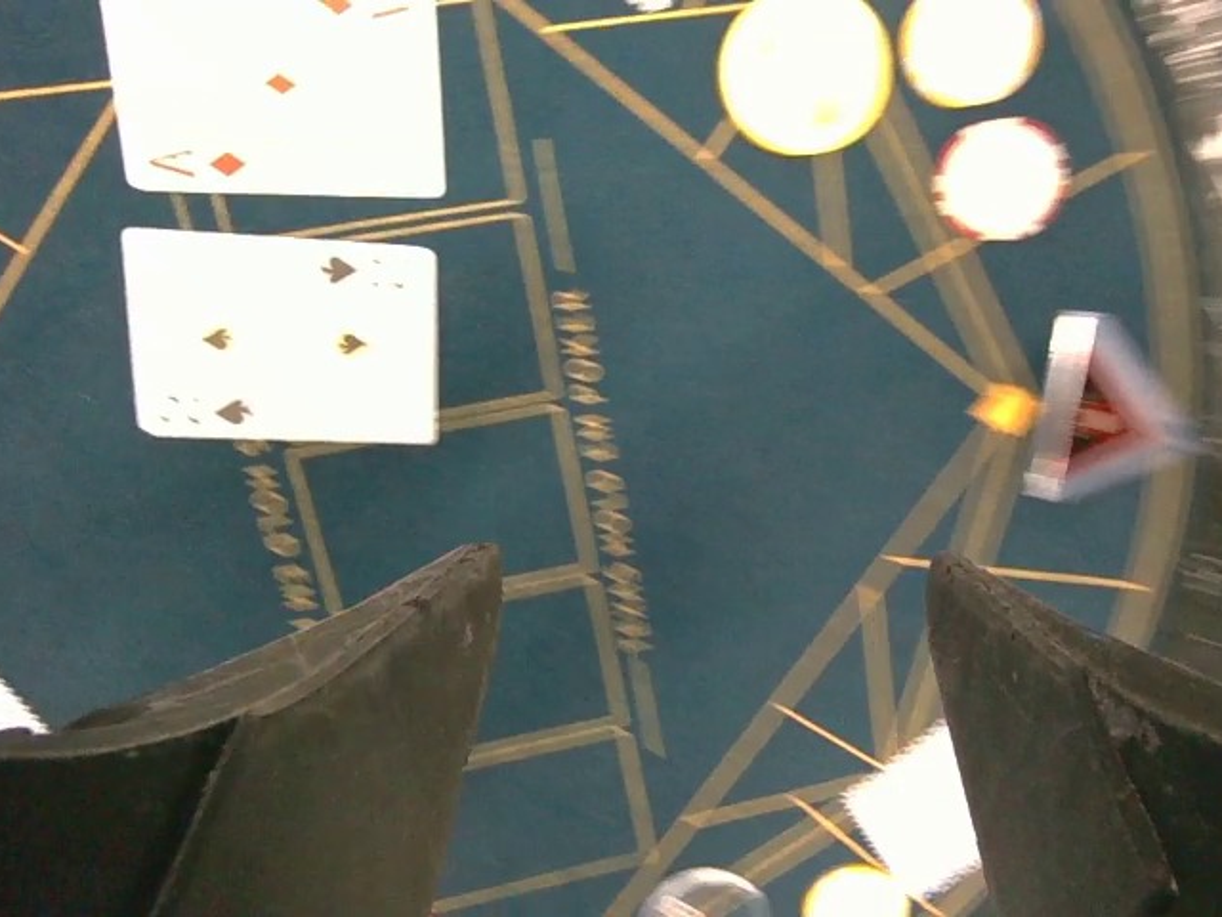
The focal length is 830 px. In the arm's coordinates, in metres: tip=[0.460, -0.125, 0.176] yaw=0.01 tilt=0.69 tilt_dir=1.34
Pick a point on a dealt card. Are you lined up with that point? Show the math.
Dealt card: at (279, 96)
Where the gripper would land if it went straight down: (634, 433)
Offset right in the image ≈ -0.102 m
Offset up in the image ≈ 0.103 m
Image right, in the arm's axes = (cos(yaw), sin(yaw)) = (cos(0.01), sin(0.01)) = (1.000, 0.010)
Image up, in the arm's axes = (-sin(yaw), cos(yaw)) = (-0.010, 1.000)
Move = offset right × image right + offset up × image up = -0.102 × (1.000, 0.010) + 0.103 × (-0.010, 1.000) = (-0.103, 0.102) m
New position = tip + move = (0.460, -0.125) + (-0.103, 0.102) = (0.357, -0.023) m
Distance to move = √((-0.103)² + 0.102²) = 0.145 m
Lined up (within 0.02 m)? 0.145 ≥ 0.02, so no
